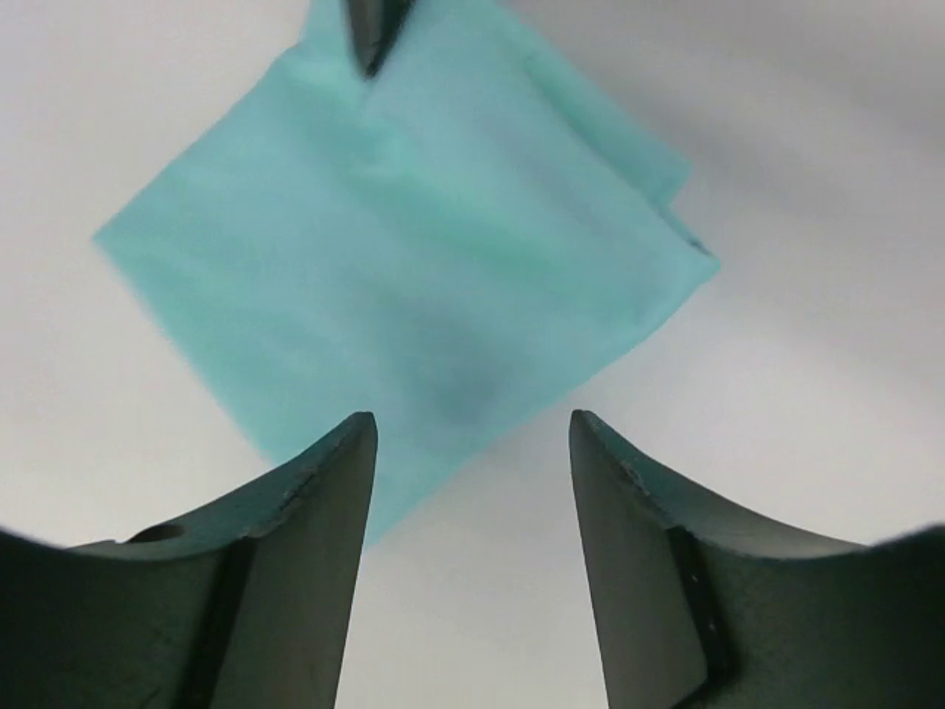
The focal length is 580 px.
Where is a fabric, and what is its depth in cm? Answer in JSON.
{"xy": [428, 244], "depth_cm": 24.9}
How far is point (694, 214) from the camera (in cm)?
22.6
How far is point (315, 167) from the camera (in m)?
0.260
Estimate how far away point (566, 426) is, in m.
0.250
